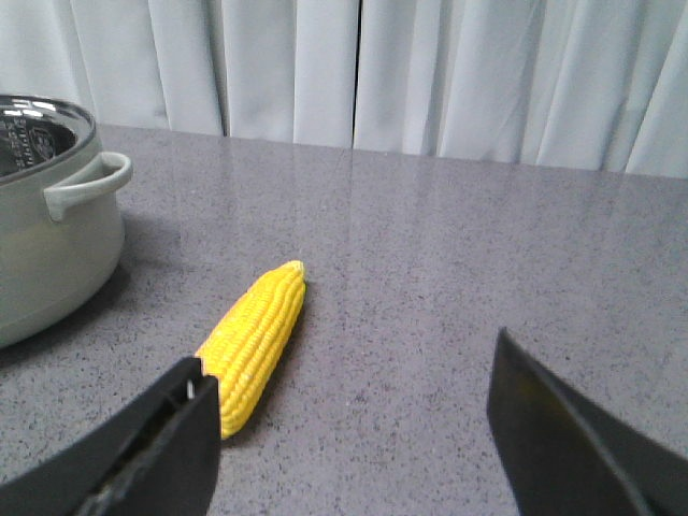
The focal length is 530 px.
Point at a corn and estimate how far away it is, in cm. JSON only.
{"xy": [240, 354], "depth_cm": 33.8}
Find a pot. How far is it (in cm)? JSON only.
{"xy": [60, 220], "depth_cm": 36.9}
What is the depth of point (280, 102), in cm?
78.4
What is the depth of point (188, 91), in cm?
78.3
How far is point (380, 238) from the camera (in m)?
0.563
